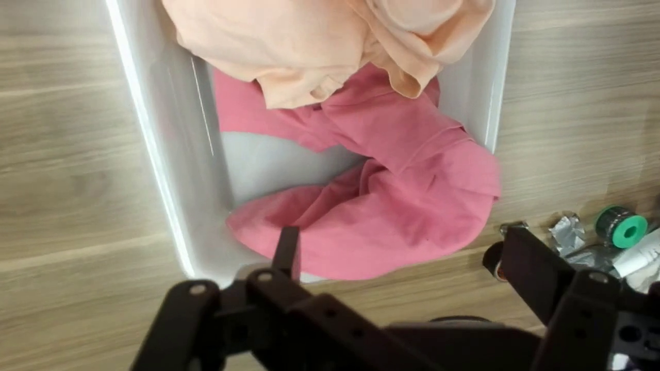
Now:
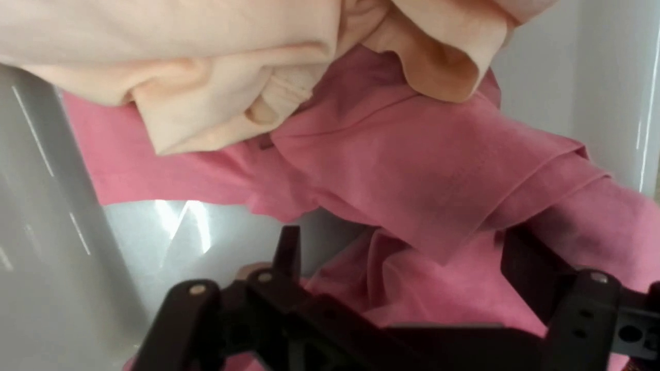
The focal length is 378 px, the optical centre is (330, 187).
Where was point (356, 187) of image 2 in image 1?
[360, 131]
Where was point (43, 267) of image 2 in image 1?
[197, 158]
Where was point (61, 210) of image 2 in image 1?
[203, 130]
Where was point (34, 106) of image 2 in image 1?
[199, 75]
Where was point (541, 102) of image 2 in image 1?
[456, 98]
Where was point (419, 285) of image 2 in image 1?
[385, 181]
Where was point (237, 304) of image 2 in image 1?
on the gripper
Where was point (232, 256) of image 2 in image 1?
[285, 167]
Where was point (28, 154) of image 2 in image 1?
[194, 99]
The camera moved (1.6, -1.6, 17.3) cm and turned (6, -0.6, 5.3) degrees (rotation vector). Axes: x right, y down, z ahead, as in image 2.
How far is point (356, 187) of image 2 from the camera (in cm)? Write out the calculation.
Same point in image 1: (360, 131)
Lens distortion: small
With the camera's turn undone = (360, 131) rotated by (-6, 0.6, -5.3) degrees = (360, 168)
Shift in y = 168 - 187 = -19 px
Pixels from centre = 168 - 187 = -19 px
Depth = (focal length * move down - pixels from centre * move ahead) / shift = (378 * (-1.6) - (-19) * 17.3) / (-19) = (-604.8 - (-328.7)) / (-19) = -276.1 / (-19) = 14.5 cm
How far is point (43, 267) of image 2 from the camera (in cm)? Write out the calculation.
Same point in image 1: (197, 158)
Lens distortion: small
With the camera's turn undone = (197, 158) rotated by (-6, 0.6, -5.3) degrees = (201, 210)
Shift in x = 201 - 43 = 158 px
Pixels from centre = 201 - 330 = -129 px
Depth = (focal length * move right - pixels from centre * move ahead) / shift = (378 * 1.6 - (-129) * 17.3) / 158 = (604.8 - (-2231.7)) / 158 = 2836.5 / 158 = 18.0 cm
